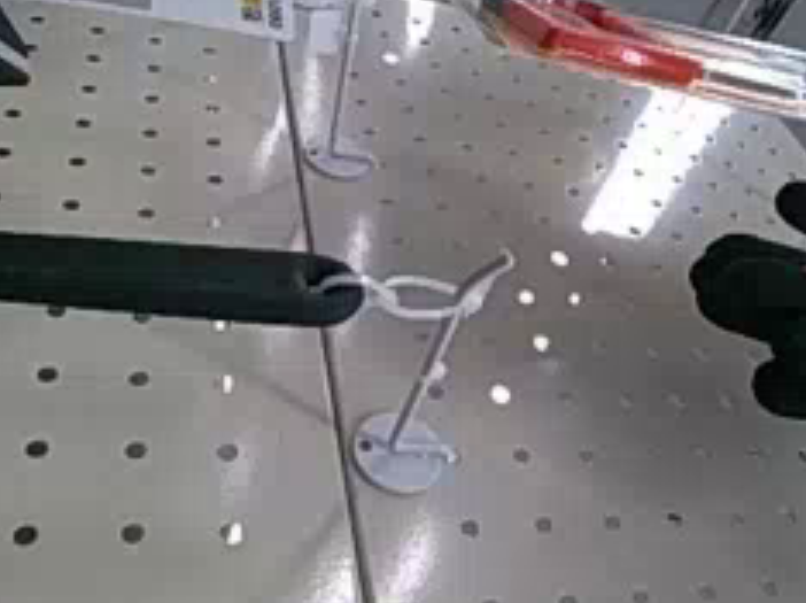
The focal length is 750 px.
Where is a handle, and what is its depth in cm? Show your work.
Location: (105, 273)
Edge pixels: (128, 313), (135, 241)
Size in the image = √((135 - 128)² + (313 - 241)²) = 72 px
Real size ≈ 1.7 cm
Depth = focal length · real size / size in the image = 750 · 1.7 / 72 = 17.7 cm
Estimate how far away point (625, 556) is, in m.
0.269
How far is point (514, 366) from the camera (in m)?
0.316
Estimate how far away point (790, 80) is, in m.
0.368
